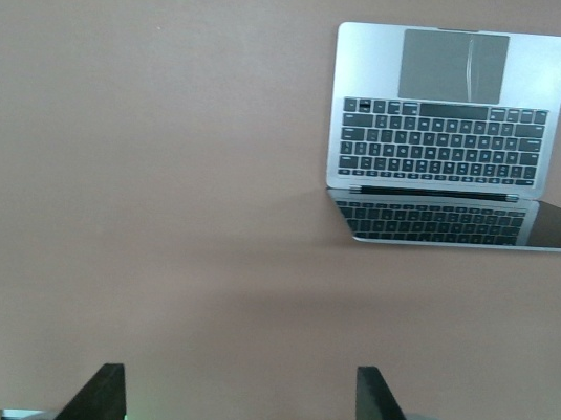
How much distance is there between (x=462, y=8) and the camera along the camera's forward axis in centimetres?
52.6

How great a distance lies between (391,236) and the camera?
1.226ft

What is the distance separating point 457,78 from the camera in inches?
21.13

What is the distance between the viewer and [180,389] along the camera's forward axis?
24.14 inches

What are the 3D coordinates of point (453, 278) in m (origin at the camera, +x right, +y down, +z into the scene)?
(0.252, 0.100, 0.595)

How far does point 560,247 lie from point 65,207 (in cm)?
58.3

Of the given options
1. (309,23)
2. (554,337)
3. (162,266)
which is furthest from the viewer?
(554,337)

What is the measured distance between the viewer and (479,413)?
639mm

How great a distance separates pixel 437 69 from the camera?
53.4cm

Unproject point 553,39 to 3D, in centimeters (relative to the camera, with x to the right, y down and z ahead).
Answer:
(34.8, -21.8, 53.3)

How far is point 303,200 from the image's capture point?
56.5 centimetres

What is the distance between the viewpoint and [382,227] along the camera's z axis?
1.311ft

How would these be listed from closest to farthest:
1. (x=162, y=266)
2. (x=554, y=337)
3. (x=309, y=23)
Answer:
(x=309, y=23) → (x=162, y=266) → (x=554, y=337)

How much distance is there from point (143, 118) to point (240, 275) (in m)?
0.254

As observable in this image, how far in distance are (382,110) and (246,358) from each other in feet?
1.333

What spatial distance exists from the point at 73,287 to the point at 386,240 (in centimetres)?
45.7

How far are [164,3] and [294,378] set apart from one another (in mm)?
556

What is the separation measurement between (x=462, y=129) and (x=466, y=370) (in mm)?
365

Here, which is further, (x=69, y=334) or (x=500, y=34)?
(x=69, y=334)

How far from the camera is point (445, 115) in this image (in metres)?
0.545

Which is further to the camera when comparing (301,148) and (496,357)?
(496,357)

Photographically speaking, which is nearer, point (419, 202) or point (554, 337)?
point (419, 202)

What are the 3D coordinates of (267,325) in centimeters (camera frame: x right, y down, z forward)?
(-1.9, 17.1, 59.8)
